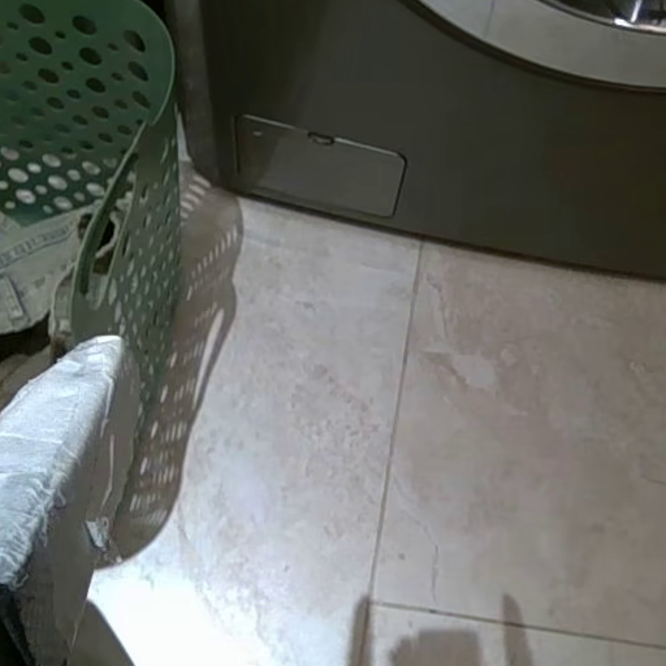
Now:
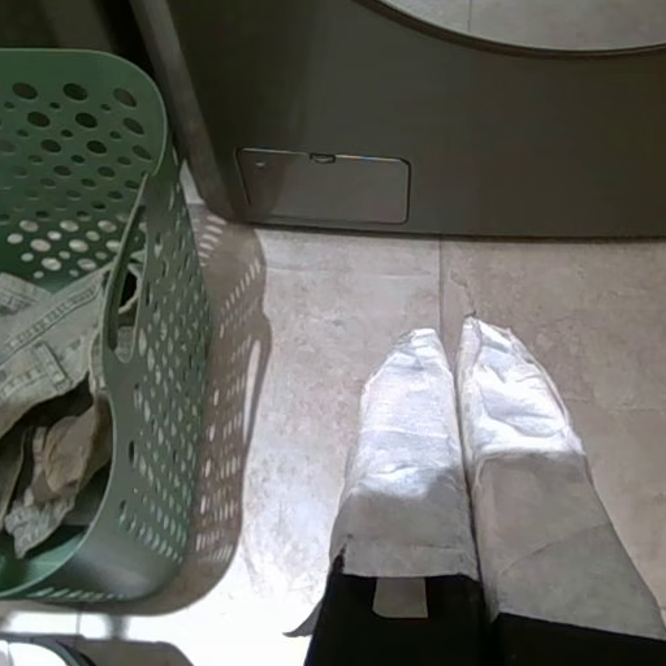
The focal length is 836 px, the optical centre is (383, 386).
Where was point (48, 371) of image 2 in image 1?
[7, 305]
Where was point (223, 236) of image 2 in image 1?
[205, 198]
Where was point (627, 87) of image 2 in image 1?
[631, 123]
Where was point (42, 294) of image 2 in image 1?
[11, 226]
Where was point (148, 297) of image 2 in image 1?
[125, 247]
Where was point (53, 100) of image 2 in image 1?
[60, 29]
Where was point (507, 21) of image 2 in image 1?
[528, 37]
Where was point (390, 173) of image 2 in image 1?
[385, 166]
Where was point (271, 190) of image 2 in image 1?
[260, 161]
